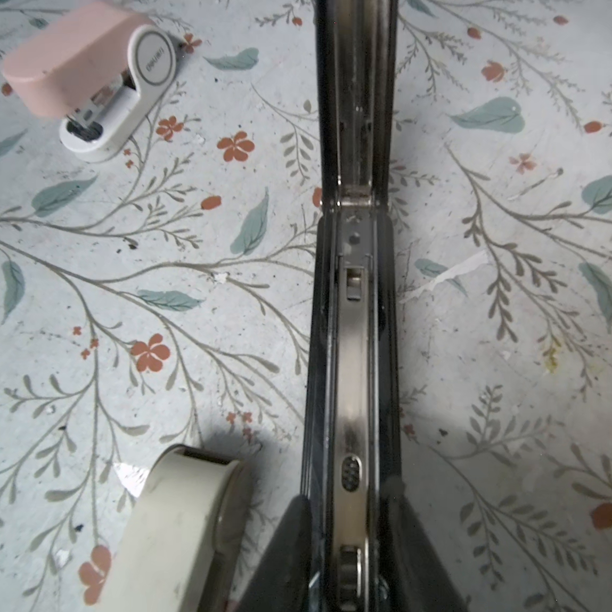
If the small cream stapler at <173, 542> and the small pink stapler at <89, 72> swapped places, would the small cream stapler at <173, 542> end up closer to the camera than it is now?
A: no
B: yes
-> A
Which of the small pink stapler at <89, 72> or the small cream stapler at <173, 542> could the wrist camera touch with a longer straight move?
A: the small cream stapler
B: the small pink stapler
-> B
